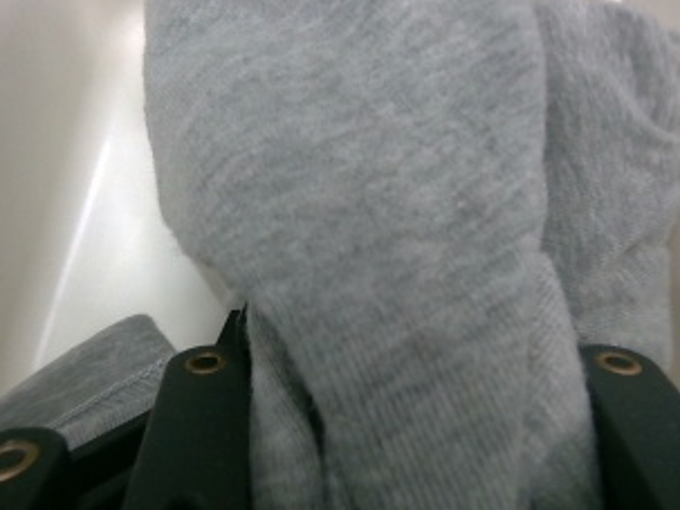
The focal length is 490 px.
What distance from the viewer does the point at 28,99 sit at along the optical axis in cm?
16.1

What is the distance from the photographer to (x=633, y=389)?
0.220ft

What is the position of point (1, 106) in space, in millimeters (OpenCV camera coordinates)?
(-111, -49, 159)

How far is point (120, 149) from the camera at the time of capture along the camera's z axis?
0.522 feet

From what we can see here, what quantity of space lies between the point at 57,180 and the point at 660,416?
0.166 meters

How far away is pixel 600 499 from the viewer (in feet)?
0.199

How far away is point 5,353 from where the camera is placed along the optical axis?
0.451ft

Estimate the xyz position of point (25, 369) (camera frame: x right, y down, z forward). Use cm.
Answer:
(-8.8, 3.2, 13.7)

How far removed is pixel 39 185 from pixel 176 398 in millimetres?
119

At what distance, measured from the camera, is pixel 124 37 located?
17.1 cm

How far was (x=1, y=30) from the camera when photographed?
0.547 feet

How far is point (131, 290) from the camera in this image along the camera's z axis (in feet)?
0.478

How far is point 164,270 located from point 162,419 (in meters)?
0.089

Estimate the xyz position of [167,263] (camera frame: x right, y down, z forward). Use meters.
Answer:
(-0.052, 0.003, 0.147)

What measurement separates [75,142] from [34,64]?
3.4 centimetres

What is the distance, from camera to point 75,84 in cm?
16.4
